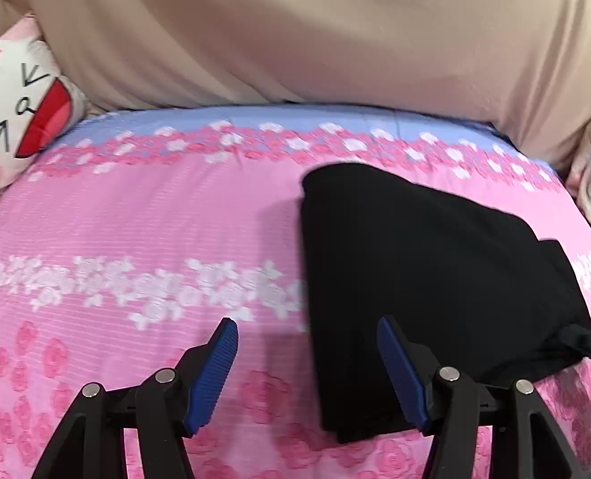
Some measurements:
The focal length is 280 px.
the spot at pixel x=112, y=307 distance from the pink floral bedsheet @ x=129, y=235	0.089 m
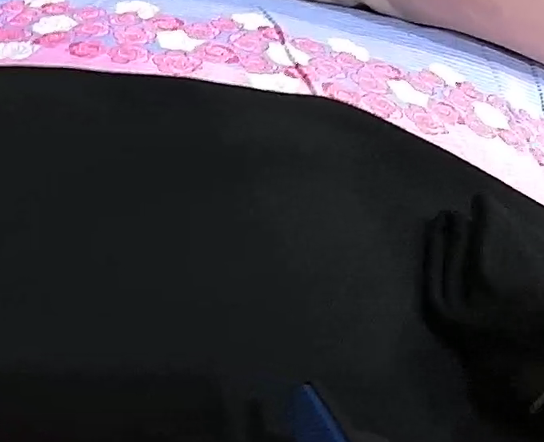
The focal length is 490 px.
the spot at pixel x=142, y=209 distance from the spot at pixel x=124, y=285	0.035 m
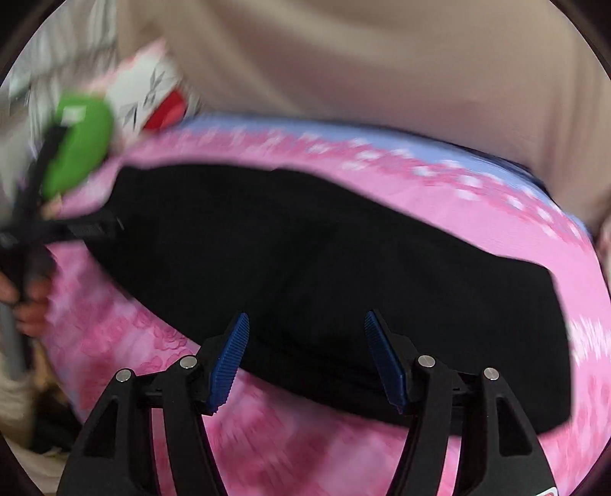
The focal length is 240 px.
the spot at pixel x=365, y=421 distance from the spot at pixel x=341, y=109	0.533 m
